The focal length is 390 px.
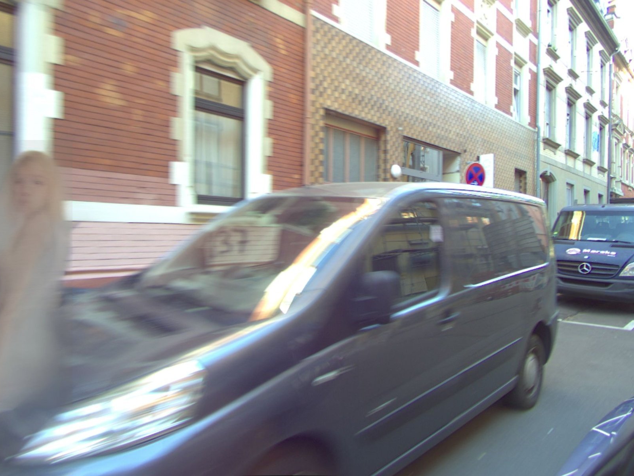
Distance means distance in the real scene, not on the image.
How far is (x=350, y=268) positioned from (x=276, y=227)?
1.18 metres

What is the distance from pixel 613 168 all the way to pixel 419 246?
26.8 metres

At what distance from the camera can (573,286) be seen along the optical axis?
8707 mm

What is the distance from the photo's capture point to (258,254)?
2.23 metres

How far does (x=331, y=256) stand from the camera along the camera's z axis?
340 cm

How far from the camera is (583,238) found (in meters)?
9.16

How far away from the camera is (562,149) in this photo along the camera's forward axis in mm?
17483

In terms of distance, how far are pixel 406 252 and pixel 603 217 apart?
10935 mm

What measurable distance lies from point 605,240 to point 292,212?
9023 mm

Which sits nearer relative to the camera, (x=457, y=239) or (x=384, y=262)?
(x=457, y=239)

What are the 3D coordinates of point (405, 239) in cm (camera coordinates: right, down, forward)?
(62, 1, 285)

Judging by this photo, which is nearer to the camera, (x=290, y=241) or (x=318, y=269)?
(x=290, y=241)

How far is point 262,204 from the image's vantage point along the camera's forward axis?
2.77m

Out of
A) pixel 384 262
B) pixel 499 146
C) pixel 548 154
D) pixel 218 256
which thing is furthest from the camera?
pixel 548 154

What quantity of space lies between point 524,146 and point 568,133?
17.4 feet

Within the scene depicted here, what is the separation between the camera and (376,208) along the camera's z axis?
7.10 feet

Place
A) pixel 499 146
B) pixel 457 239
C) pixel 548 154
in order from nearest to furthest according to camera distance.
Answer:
pixel 457 239 → pixel 499 146 → pixel 548 154

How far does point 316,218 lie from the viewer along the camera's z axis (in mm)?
2201

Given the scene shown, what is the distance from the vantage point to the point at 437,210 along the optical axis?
8.59ft

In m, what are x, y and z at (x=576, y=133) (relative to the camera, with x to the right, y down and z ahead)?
(11.96, -4.66, 19.11)

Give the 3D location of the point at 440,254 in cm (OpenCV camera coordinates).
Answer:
(78, 10, 259)

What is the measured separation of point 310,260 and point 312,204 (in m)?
1.20

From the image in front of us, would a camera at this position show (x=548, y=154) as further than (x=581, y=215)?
Yes
